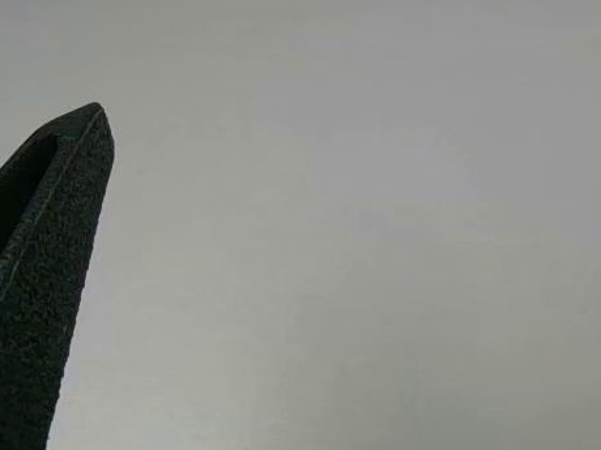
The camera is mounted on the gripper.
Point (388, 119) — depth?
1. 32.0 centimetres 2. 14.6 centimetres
1. 32.0 centimetres

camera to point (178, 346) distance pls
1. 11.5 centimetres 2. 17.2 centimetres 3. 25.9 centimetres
3. 25.9 centimetres

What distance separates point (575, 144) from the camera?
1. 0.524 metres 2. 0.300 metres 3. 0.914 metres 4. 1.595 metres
2. 0.300 metres

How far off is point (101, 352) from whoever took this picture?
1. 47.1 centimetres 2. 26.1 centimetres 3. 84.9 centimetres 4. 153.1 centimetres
2. 26.1 centimetres

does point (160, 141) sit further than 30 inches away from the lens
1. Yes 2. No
2. No

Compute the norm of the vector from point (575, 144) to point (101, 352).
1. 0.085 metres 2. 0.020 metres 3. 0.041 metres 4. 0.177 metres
4. 0.177 metres

